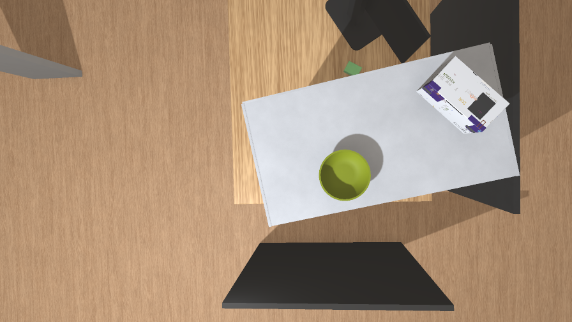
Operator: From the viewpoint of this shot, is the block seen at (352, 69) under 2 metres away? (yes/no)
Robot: Yes
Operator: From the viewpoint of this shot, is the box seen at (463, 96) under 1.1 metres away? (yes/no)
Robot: Yes
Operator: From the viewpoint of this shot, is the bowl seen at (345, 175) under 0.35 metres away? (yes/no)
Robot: No
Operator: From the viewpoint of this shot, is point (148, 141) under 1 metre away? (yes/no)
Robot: No
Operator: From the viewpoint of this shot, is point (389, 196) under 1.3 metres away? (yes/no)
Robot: Yes
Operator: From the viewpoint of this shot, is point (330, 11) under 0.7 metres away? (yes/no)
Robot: No
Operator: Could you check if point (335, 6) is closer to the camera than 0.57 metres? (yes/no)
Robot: No
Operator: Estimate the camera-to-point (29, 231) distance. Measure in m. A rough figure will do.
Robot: 2.2
